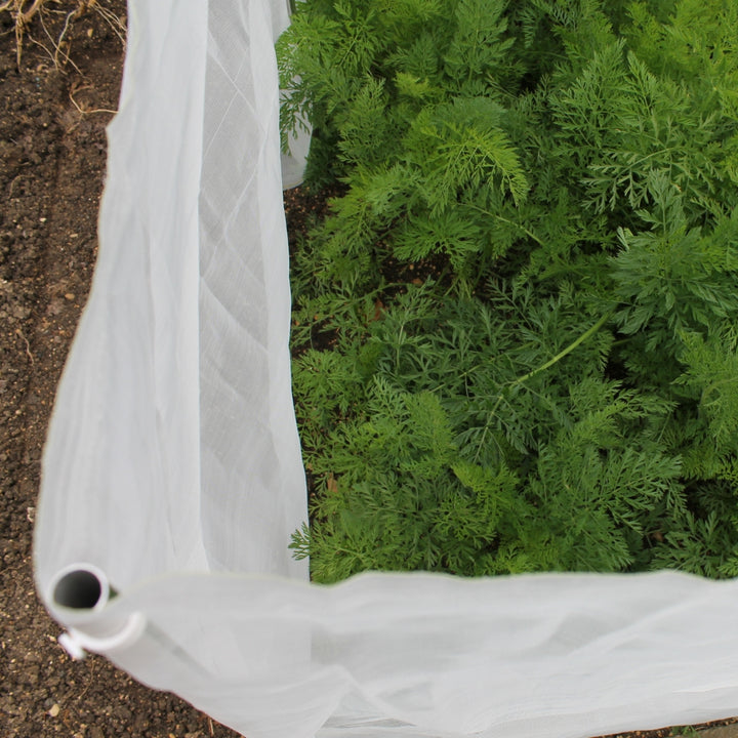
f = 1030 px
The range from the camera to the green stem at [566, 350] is 97.5 centimeters.
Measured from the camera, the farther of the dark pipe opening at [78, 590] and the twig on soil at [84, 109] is the twig on soil.
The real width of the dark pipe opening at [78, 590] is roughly 3.0 centimeters.
